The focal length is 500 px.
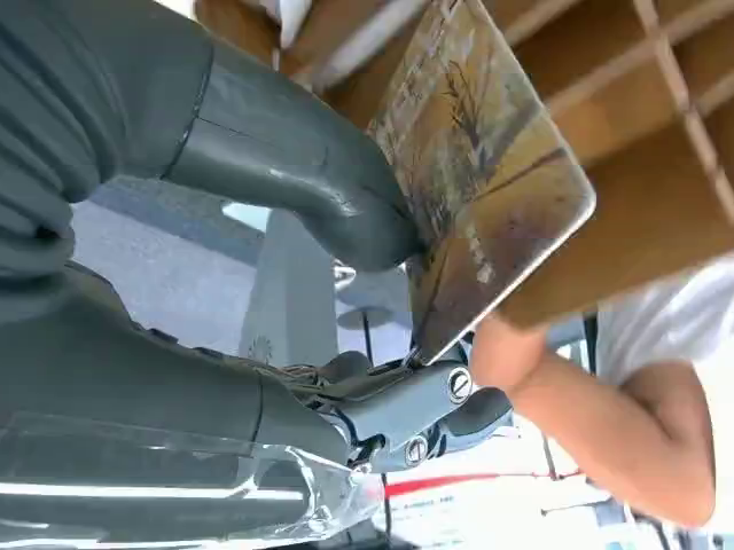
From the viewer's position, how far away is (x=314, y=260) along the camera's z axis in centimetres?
147.0

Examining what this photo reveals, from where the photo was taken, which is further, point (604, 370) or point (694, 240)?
point (604, 370)

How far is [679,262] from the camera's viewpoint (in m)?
0.171

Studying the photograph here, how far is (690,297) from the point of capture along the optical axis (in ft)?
2.056

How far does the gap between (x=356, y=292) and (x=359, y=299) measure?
68 millimetres

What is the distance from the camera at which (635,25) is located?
13.0 cm

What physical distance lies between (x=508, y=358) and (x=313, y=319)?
847 mm

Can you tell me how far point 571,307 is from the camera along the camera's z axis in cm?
19.0

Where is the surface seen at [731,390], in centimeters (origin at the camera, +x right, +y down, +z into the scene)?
(46.7, 14.8, 59.0)

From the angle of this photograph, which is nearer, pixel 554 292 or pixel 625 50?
pixel 625 50

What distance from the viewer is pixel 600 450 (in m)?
0.600

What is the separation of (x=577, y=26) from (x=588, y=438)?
0.583 metres

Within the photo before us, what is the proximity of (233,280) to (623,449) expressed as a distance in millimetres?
1648

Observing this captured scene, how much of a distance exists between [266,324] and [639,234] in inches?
47.35

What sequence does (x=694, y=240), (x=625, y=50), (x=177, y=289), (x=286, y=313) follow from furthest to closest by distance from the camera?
(x=177, y=289) > (x=286, y=313) > (x=694, y=240) > (x=625, y=50)

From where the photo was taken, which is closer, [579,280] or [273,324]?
[579,280]

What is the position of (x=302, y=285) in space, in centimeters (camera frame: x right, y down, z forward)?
(-17.4, 3.0, 138.3)

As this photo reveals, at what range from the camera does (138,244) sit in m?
1.738

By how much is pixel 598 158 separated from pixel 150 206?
1.597m

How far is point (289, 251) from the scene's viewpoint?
54.09 inches

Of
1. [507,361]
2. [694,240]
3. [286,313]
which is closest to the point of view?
[694,240]

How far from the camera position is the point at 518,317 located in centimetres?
20.1

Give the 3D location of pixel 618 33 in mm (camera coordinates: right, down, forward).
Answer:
(70, -68, 132)
